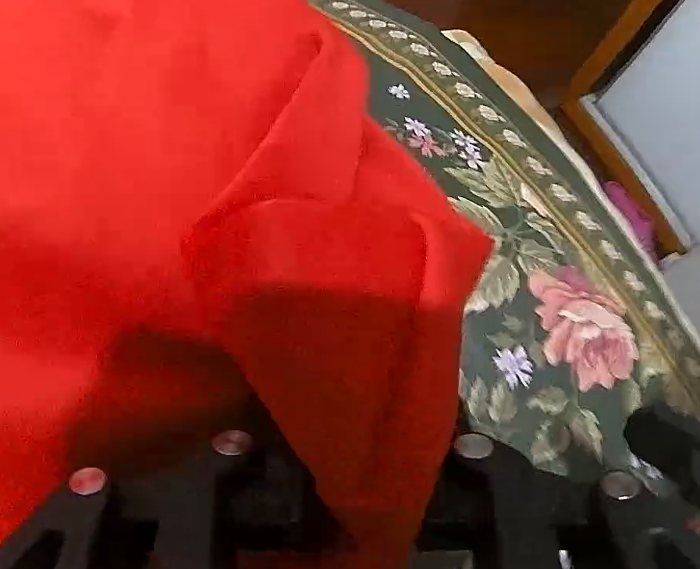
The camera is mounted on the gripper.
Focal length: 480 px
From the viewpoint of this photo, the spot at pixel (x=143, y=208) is 10.1 centimeters away.
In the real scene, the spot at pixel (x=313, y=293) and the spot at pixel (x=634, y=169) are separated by 109.9 centimeters, point to point.
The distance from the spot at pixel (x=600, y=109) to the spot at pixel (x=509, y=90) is 89.6 centimeters.
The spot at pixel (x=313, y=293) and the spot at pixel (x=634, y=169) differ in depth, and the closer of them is the spot at pixel (x=313, y=293).
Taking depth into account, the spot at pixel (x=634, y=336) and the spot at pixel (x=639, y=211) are 93.9 centimeters apart.
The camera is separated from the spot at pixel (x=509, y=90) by 27.0 centimeters.
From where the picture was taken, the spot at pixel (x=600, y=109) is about 96.3 centimeters away.
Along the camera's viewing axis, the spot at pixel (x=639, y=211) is 93.6 centimeters out.
